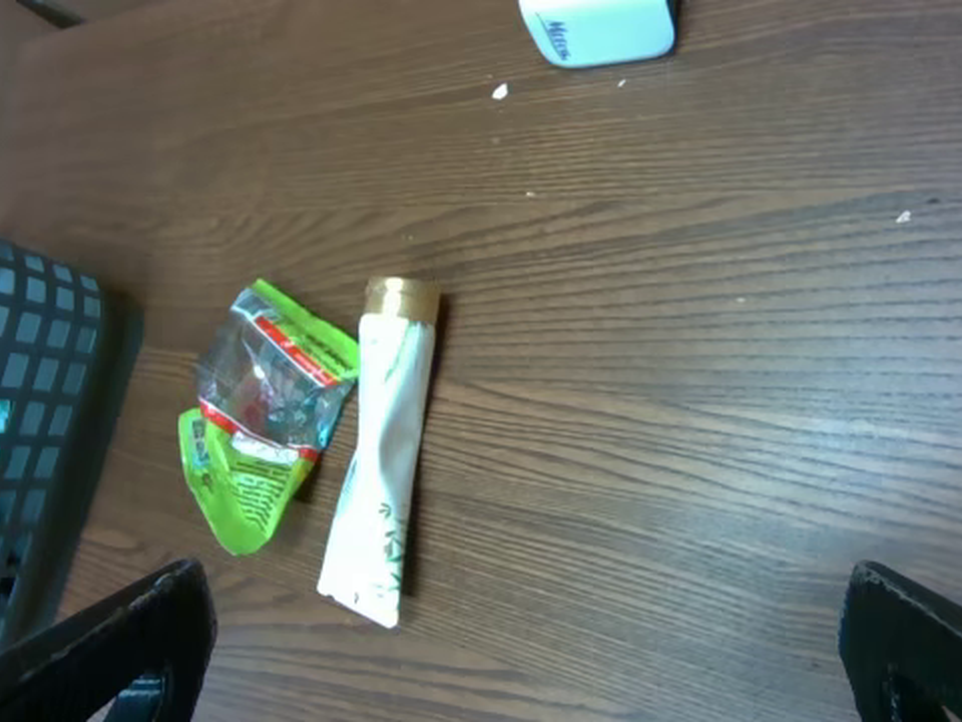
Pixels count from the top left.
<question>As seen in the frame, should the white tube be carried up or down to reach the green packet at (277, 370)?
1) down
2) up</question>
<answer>2</answer>
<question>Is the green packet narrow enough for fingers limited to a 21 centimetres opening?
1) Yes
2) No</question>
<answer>1</answer>
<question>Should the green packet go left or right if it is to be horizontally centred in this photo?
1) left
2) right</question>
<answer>2</answer>
